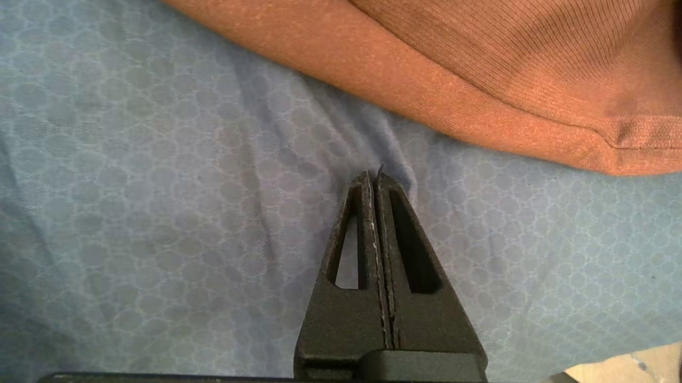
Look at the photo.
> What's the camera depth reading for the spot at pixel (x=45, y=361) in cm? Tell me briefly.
Approximately 10.5 cm.
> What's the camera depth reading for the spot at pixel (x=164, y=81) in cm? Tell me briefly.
Approximately 10.8 cm.
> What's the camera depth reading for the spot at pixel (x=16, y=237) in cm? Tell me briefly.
Approximately 10.0 cm.
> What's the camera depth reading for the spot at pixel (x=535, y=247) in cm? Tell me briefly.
Approximately 14.1 cm.
